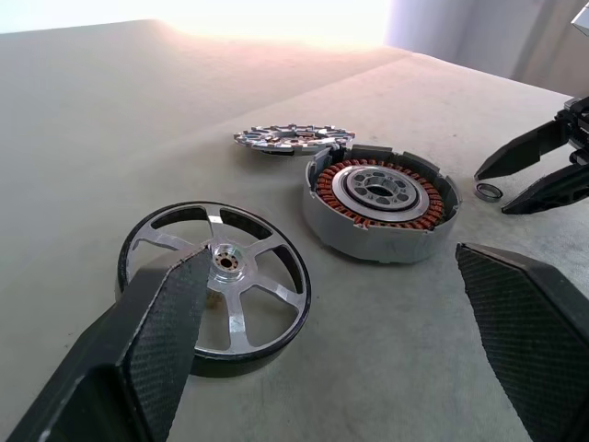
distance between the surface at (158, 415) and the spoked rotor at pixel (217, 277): 8.0 cm
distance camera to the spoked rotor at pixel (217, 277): 14.6 cm
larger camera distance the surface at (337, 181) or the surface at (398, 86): the surface at (398, 86)
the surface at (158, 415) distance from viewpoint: 6.7 cm
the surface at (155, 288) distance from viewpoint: 6.9 cm
